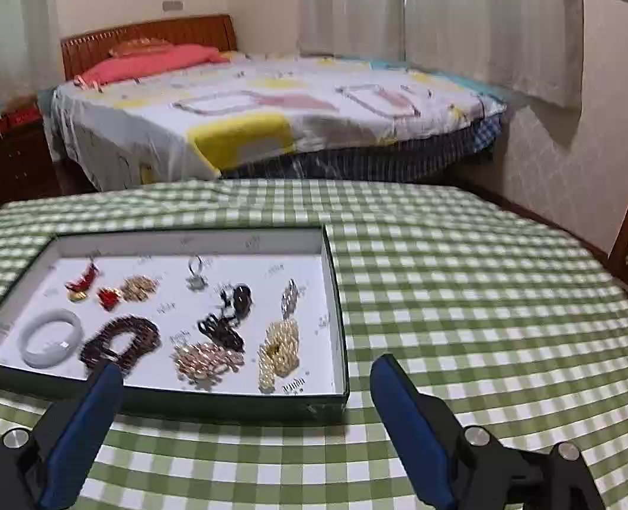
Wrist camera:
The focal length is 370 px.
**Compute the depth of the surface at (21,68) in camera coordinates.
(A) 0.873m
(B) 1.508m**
B

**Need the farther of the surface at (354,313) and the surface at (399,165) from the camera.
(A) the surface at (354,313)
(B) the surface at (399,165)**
B

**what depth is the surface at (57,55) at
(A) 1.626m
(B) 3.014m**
A

